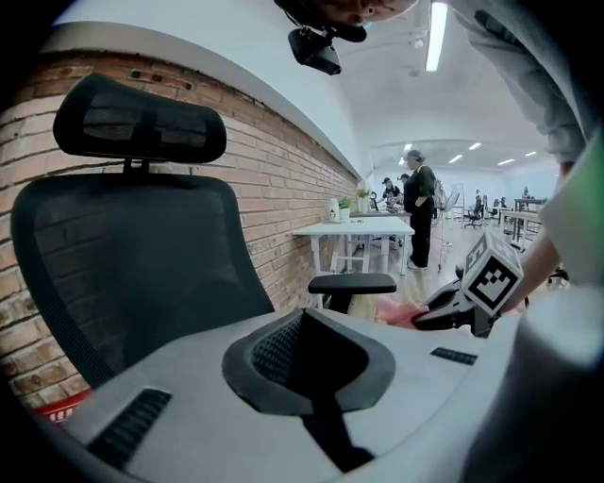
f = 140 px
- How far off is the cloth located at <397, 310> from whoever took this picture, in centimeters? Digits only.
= 23.3
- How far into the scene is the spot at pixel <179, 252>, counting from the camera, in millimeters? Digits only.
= 266
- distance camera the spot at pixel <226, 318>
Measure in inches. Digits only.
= 12.2
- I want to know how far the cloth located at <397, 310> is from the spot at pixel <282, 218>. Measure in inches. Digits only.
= 27.9
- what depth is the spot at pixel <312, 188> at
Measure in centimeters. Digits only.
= 116.7
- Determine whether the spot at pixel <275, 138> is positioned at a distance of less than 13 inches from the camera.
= Nope.
